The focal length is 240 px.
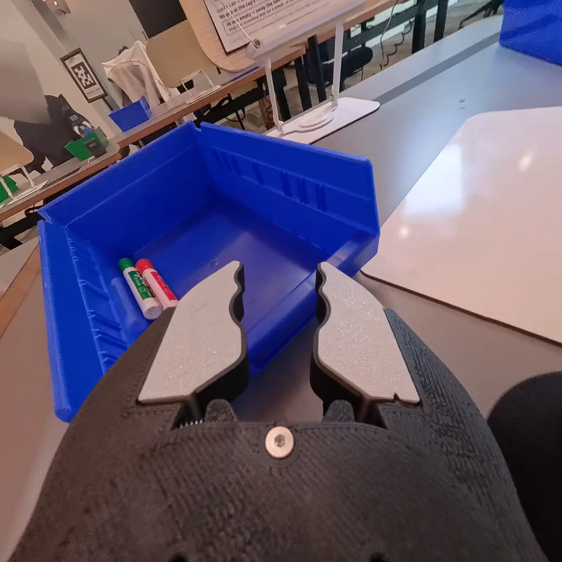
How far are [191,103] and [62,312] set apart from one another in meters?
1.62

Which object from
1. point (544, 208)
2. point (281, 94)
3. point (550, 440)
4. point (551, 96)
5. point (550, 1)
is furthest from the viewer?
point (281, 94)

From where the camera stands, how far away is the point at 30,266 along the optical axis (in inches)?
18.51

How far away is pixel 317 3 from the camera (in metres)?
0.36

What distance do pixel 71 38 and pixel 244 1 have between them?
6.67m

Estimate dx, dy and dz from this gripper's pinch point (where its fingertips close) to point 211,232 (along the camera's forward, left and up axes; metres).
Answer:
(0.189, 0.098, 0.060)

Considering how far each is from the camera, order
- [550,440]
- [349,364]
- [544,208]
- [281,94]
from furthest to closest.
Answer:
[281,94] > [544,208] > [550,440] > [349,364]

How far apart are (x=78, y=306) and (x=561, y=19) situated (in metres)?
0.66

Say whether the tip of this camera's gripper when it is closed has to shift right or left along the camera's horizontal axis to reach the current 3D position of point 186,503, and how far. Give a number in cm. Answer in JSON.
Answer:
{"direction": "left", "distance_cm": 1.6}

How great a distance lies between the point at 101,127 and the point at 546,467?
482.3 cm

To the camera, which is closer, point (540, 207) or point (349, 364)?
point (349, 364)

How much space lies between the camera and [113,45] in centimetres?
460.0

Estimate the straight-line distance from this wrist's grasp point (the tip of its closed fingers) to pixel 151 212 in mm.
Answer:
285

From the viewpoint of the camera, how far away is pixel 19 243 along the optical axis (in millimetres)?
1750

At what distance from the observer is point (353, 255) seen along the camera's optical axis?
173 millimetres

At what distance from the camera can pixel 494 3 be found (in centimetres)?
279.2

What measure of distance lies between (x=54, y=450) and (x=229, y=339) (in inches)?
10.19

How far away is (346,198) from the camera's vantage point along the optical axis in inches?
7.13

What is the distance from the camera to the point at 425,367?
2.77 inches

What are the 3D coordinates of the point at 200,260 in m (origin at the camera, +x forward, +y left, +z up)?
(0.301, 0.103, 0.027)

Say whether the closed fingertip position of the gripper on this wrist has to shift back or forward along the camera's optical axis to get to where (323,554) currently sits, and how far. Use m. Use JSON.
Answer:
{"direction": "back", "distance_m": 0.107}

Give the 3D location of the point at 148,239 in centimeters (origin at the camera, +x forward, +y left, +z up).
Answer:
(35.6, 20.0, 6.3)

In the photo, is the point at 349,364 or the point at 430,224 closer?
the point at 349,364

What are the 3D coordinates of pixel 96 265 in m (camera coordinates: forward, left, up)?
(0.263, 0.206, 0.017)

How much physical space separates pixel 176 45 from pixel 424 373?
1884mm

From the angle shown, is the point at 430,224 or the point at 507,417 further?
the point at 430,224

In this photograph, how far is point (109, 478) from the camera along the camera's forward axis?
45mm
